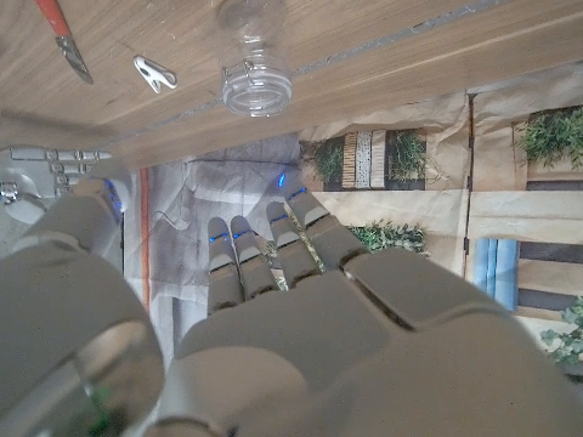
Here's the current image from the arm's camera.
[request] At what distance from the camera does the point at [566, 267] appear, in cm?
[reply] That's 51.2cm.
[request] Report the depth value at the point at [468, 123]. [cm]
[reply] Around 56.8cm.
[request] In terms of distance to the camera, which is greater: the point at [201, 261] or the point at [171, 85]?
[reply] I'd go with the point at [201, 261].
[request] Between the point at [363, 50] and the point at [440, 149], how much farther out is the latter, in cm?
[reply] 18.7cm.
